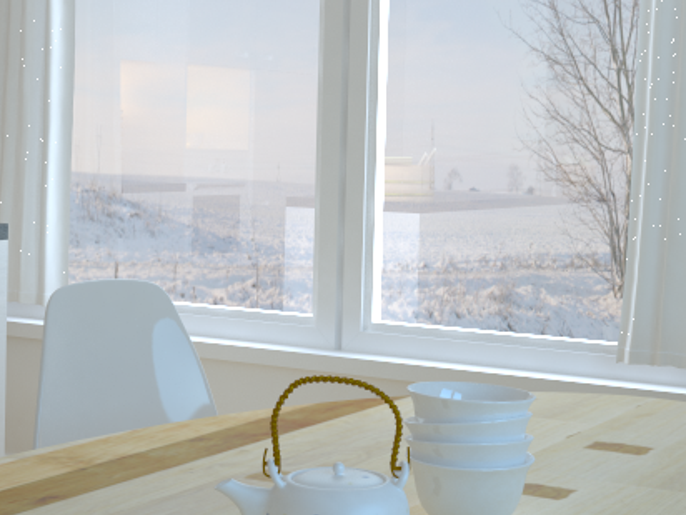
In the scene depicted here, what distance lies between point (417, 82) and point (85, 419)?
1.92 meters

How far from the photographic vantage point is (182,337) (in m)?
2.87

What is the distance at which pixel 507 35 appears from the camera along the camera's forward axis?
13.7 ft

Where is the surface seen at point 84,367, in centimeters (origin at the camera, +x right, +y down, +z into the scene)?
(-48, 20, 274)

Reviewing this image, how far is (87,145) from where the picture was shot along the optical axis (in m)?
4.95

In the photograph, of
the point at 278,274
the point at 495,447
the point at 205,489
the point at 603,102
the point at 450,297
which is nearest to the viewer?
the point at 495,447

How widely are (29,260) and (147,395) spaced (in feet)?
7.04

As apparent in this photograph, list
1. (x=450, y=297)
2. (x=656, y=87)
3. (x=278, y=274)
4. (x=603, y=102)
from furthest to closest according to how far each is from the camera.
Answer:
(x=278, y=274)
(x=450, y=297)
(x=603, y=102)
(x=656, y=87)

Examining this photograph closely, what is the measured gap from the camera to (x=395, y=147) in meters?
4.37

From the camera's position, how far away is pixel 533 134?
415cm

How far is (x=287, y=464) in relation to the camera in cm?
204

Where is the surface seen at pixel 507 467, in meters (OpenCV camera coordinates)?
(0.19, 0.24, 1.67)

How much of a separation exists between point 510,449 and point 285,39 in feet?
9.89

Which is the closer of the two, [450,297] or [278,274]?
[450,297]

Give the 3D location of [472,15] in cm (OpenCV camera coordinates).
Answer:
(37, -70, 422)

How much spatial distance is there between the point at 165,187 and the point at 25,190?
0.46 metres

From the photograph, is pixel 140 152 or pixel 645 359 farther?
pixel 140 152

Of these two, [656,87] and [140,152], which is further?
[140,152]

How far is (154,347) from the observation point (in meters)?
2.84

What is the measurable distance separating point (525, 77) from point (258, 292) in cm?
111

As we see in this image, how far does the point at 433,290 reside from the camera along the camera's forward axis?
433cm

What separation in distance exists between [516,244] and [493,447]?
2555 millimetres

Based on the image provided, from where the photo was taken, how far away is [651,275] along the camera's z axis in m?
3.81
